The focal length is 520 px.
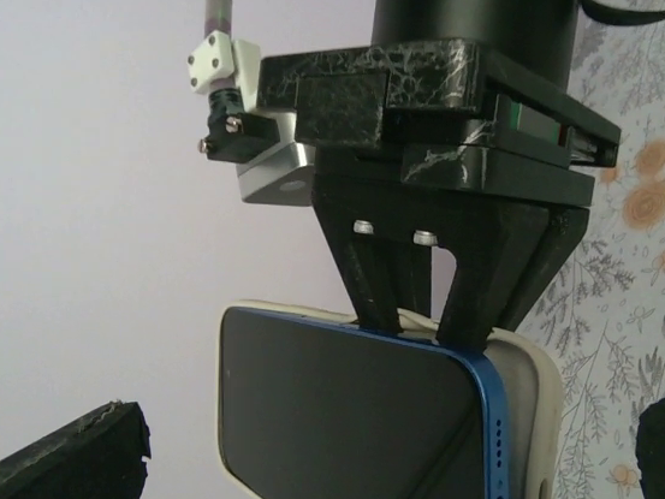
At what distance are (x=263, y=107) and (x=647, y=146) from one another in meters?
0.371

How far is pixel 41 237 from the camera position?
40.2 cm

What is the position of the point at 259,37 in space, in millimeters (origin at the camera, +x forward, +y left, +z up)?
(427, 59, 172)

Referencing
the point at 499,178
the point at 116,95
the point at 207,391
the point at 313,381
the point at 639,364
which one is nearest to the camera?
the point at 499,178

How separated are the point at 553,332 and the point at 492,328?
304 mm

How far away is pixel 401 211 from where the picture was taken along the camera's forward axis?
13.3 centimetres

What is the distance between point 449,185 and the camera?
0.101 meters

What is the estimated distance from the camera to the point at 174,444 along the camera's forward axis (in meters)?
0.452

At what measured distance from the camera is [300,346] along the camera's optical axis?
0.177 meters

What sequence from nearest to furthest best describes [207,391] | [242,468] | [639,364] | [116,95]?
1. [242,468]
2. [639,364]
3. [116,95]
4. [207,391]

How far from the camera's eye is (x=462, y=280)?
0.125 meters

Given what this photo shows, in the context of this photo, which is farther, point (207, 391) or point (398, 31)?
point (207, 391)

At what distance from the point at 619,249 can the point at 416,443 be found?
312mm

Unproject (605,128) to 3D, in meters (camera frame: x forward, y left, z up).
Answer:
(0.146, -0.081, 0.036)

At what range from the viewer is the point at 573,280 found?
404 millimetres

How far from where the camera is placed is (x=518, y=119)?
0.105 m

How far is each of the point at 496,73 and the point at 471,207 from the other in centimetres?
3.2

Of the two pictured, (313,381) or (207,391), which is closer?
(313,381)

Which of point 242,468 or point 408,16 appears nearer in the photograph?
point 408,16

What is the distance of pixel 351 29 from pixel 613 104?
0.242 m

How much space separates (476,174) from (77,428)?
0.262ft

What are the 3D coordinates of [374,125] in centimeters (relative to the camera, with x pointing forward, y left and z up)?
(10.6, -0.9, 2.5)

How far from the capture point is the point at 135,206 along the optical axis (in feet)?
1.370
